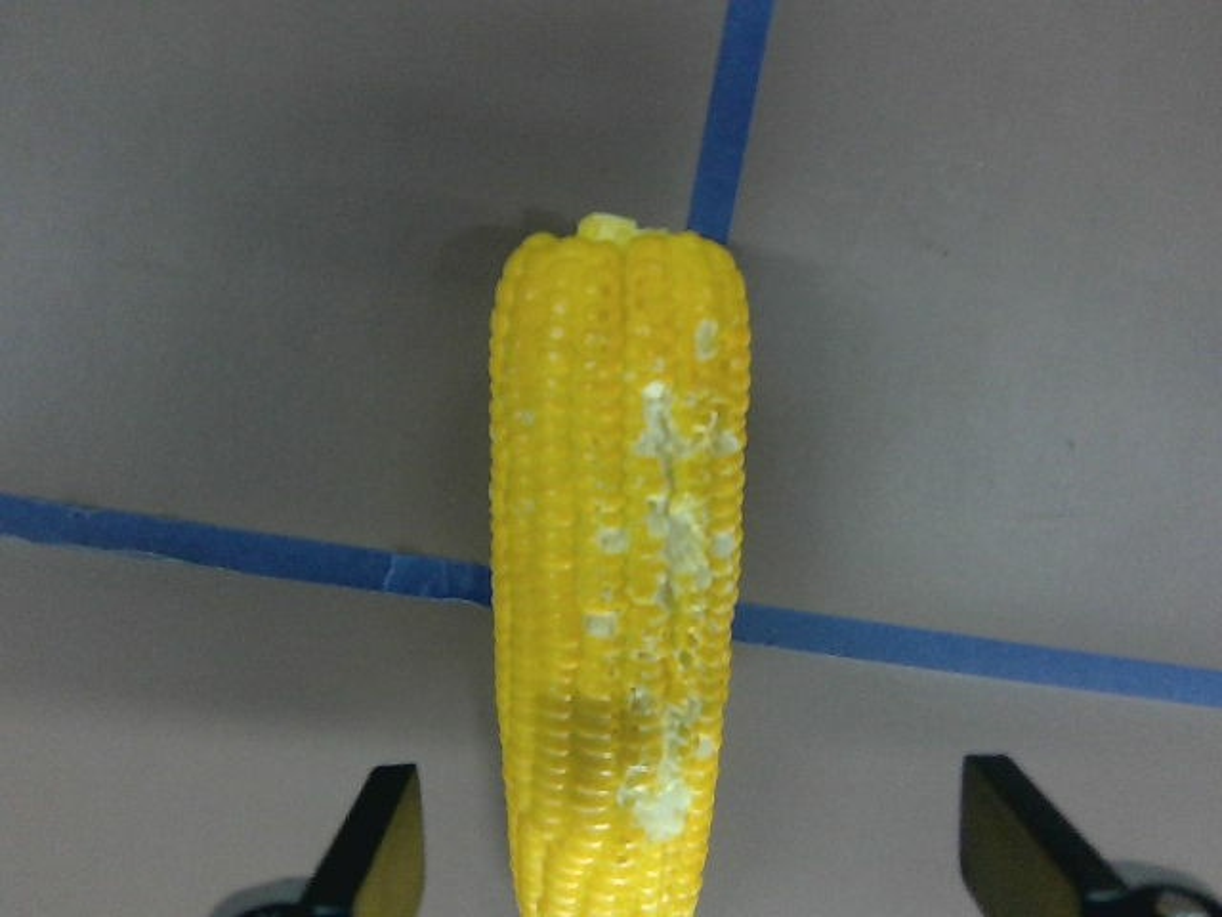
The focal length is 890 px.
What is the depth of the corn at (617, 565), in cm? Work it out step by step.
Real span ~ 4.8 cm
Opposite edges: (493, 565), (737, 565)
Apparent span = 737 - 493 = 244 px
Distance from the camera = focal length * real span / apparent span = 890 * 4.8 / 244 = 17.5 cm
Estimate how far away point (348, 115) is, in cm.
18.8
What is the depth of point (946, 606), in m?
0.219
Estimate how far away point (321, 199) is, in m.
0.190
